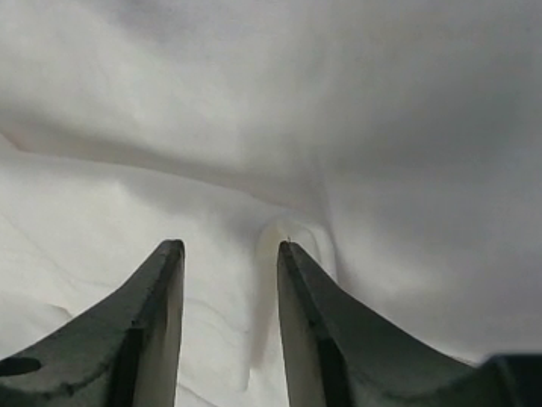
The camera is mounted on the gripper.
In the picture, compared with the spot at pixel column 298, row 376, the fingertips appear higher.
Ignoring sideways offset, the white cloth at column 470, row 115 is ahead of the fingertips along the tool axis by 8 mm.
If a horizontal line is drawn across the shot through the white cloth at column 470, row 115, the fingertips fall below it.
